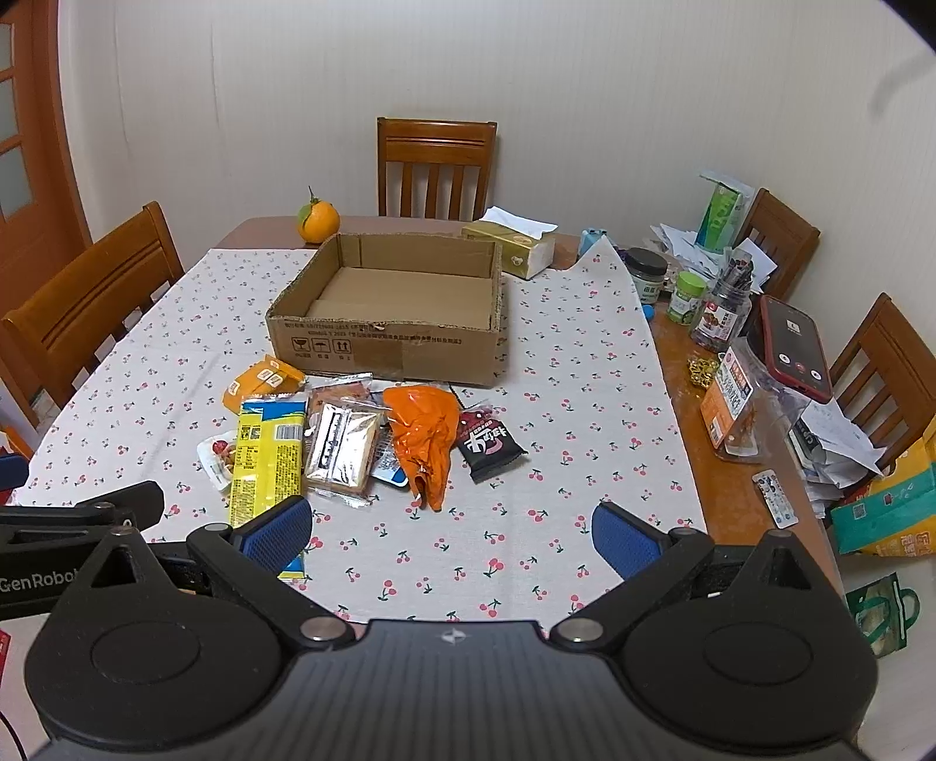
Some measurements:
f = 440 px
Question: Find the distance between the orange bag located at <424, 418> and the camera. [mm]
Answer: Maybe 413 mm.

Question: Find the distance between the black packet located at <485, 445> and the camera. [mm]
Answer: Maybe 409 mm.

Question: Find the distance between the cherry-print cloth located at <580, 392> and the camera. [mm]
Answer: Maybe 495 mm.

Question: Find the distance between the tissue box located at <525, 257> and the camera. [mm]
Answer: Maybe 649 mm.

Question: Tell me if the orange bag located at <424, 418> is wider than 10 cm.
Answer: no

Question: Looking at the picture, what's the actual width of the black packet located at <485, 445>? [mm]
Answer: My estimate is 49 mm.

